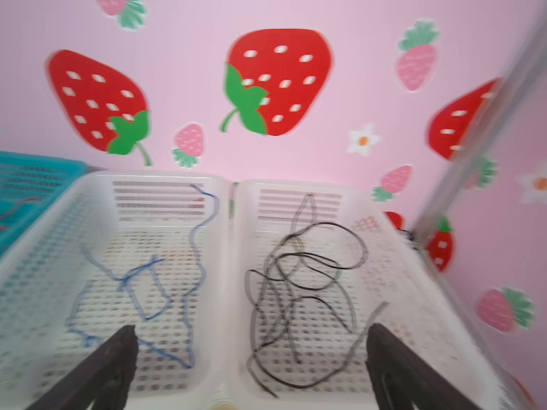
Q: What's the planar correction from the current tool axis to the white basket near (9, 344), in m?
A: Left: 0.269 m; down: 0.161 m
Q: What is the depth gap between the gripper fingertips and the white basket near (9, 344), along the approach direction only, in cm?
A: 11.0 cm
